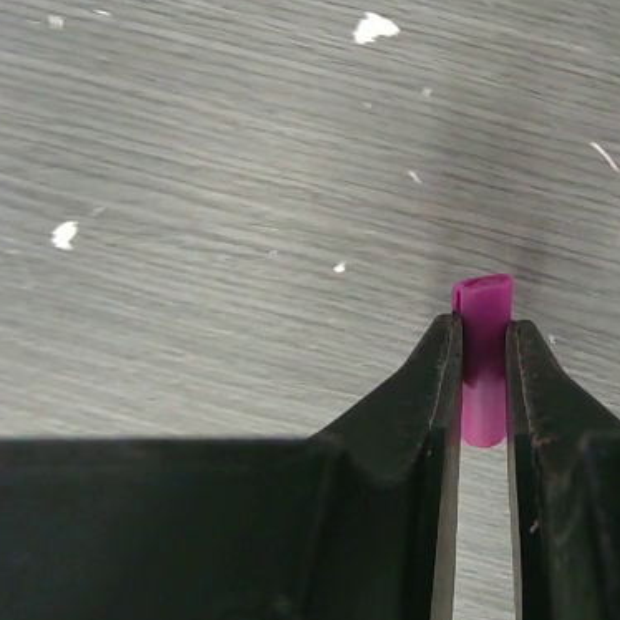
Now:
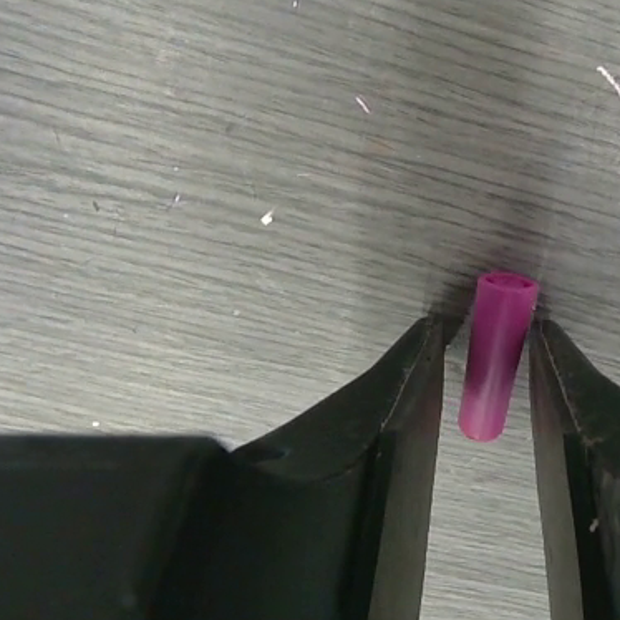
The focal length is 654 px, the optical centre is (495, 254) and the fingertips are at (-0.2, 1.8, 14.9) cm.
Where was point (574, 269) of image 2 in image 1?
[585, 307]
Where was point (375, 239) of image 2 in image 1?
[422, 283]
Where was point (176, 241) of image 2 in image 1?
[270, 287]
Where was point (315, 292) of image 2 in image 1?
[375, 329]
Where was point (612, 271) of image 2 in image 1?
[616, 308]
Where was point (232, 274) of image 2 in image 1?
[311, 314]
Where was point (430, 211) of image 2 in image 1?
[465, 259]
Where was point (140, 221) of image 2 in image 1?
[244, 271]
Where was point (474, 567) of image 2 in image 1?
[509, 597]
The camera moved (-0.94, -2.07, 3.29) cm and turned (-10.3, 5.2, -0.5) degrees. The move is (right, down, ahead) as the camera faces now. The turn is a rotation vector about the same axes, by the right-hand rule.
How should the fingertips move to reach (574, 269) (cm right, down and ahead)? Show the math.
In image 1: (585, 307)
Lens distortion: small
Without the rotation = (585, 307) rotated by (10.3, -5.2, 0.5) degrees = (525, 190)
Disparity in y = 190 - 269 = -79 px
Pixels from centre = 190 - 254 = -64 px
Depth = (focal length * move down - pixels from centre * move ahead) / disparity = (654 * (-2.07) - (-64) * 3.29) / (-79) = (-1353.78 - (-210.56)) / (-79) = -1143.22 / (-79) = 14.5 cm
Right of the camera = (x - centre x) * depth / focal length = (574 - 495) * 14.5 / 654 = 1.8 cm
Down from the camera = (y - centre y) * depth / focal length = (269 - 254) * 14.5 / 654 = 0.3 cm
From the fingertips = (right, down, depth) - fingertips = (1.8, 0.3, 14.5) - (-0.2, 1.8, 14.9) = (2.0, -1.5, -0.4) cm
Would the fingertips close on that exact spot? maybe
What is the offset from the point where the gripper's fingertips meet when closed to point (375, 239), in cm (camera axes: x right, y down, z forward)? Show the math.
In image 1: (422, 283)
Lens distortion: small
Without the rotation = (422, 283) rotated by (10.3, -5.2, 0.5) degrees = (360, 163)
Disparity in y = 163 - 239 = -76 px
Pixels from centre = 163 - 254 = -91 px
Depth = (focal length * move down - pixels from centre * move ahead) / disparity = (654 * (-2.07) - (-91) * 3.29) / (-76) = (-1353.78 - (-299.39)) / (-76) = -1054.39 / (-76) = 13.9 cm
Right of the camera = (x - centre x) * depth / focal length = (375 - 495) * 13.9 / 654 = -2.6 cm
Down from the camera = (y - centre y) * depth / focal length = (239 - 254) * 13.9 / 654 = -0.3 cm
From the fingertips = (right, down, depth) - fingertips = (-2.6, -0.3, 13.9) - (-0.2, 1.8, 14.9) = (-2.4, -2.1, -1.0) cm
Would the fingertips close on that exact spot? no
